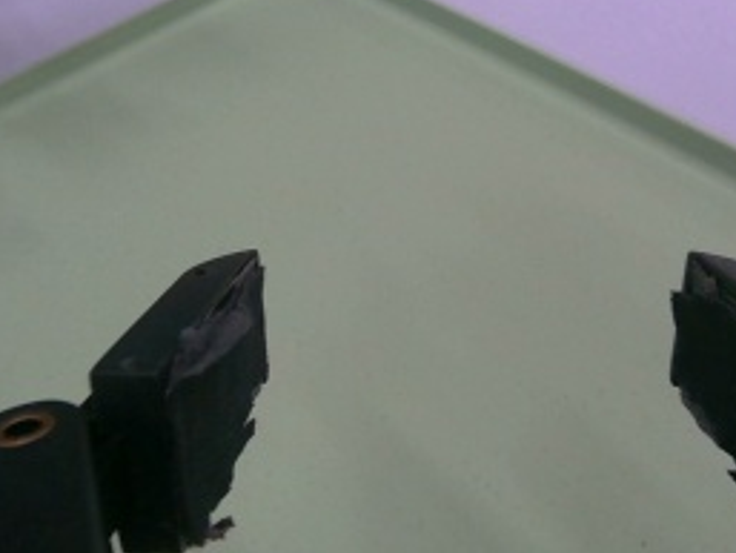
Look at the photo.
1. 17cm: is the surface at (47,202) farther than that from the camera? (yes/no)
yes
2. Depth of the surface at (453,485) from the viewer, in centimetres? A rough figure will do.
18
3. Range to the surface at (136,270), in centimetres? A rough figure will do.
24
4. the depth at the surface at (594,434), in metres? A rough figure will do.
0.18
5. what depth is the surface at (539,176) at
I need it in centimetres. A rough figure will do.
24
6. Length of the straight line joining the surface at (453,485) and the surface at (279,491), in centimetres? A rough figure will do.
5
